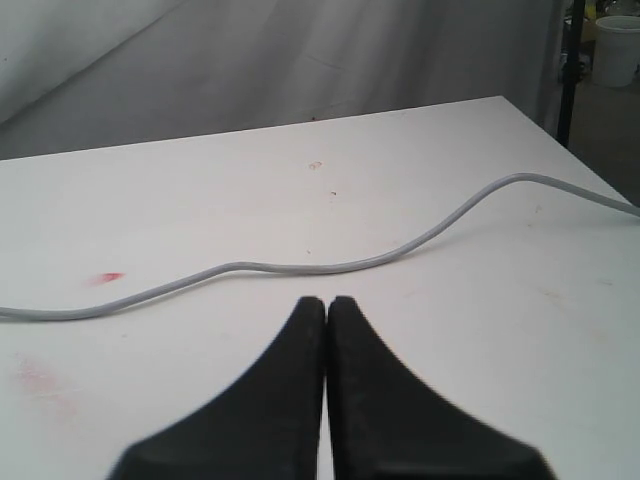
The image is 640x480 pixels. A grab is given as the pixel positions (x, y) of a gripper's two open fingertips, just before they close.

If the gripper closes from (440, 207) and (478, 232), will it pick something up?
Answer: Yes

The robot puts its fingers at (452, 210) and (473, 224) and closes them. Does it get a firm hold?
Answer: Yes

